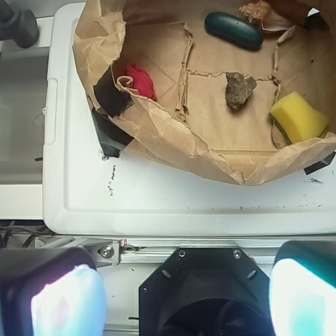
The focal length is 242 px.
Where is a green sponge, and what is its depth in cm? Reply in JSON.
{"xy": [299, 117], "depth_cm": 23.7}
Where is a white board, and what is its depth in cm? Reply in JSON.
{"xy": [209, 204], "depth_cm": 27.5}
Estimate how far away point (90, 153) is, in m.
0.284
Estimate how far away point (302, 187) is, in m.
0.272
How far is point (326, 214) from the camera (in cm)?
26.8
